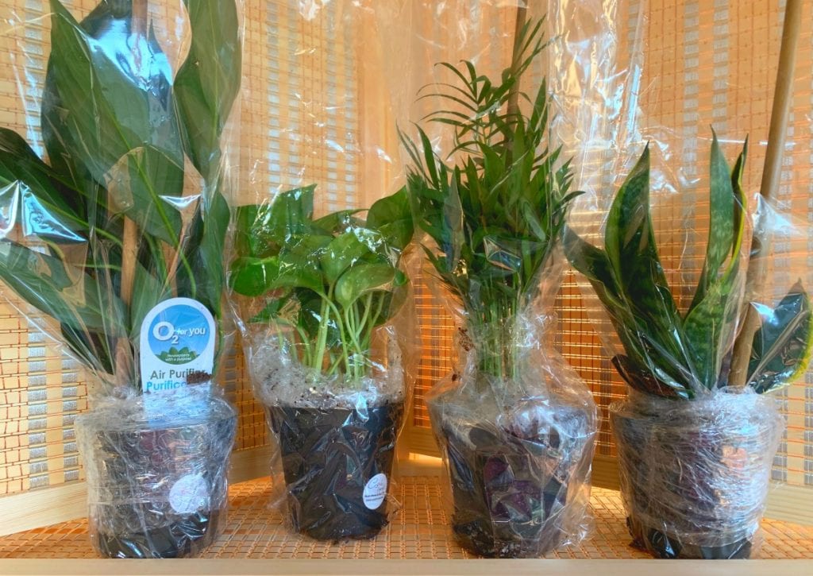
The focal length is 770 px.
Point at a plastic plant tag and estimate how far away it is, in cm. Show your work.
Location: (175, 344)
Edges: (156, 392), (195, 300)
Size in the image = √((195 - 156)² + (392 - 300)²) = 100 px
True size ≈ 7.5 cm
Distance = focal length · true size / size in the image = 770 · 7.5 / 100 = 57.8 cm
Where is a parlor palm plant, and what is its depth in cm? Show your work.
Location: (503, 309)
Edges: (519, 28), (519, 553)
Size in the image = 553 - 28 = 525 px
True size ≈ 39.7 cm
Distance = focal length · true size / size in the image = 770 · 39.7 / 525 = 58.2 cm
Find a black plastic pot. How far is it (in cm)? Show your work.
Location: (695, 474)
Edges: (666, 557), (724, 395)
Size in the image = √((724 - 666)² + (557 - 395)²) = 172 px
True size ≈ 12.5 cm
Distance = focal length · true size / size in the image = 770 · 12.5 / 172 = 56.0 cm
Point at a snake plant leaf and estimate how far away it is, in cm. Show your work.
Location: (715, 284)
Edges: (706, 386), (715, 135)
Size in the image = √((715 - 706)² + (386 - 135)²) = 251 px
True size ≈ 18.3 cm
Distance = focal length · true size / size in the image = 770 · 18.3 / 251 = 56.1 cm
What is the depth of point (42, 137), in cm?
58.4
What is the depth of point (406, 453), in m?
0.763
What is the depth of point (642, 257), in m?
0.572
